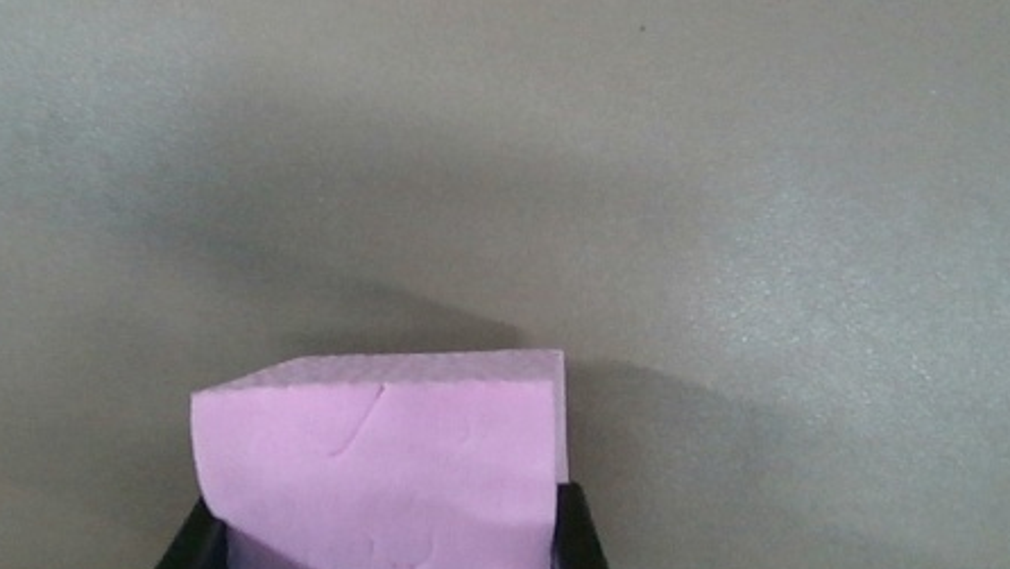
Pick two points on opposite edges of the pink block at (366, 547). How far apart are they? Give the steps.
Real size ≈ 4.9 cm
Edge pixels: (232, 547), (549, 547)
Apparent size = 549 − 232 = 317 px
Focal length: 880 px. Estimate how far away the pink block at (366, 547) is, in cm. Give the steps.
Depth = focal length × real size / apparent size = 880 × 4.9 / 317 = 13.6 cm
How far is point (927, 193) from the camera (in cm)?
20.1
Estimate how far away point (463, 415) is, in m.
0.131
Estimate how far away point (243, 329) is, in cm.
22.3
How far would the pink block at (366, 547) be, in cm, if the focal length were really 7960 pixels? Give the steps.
Depth = focal length × real size / apparent size = 7960 × 4.9 / 317 = 123.0 cm
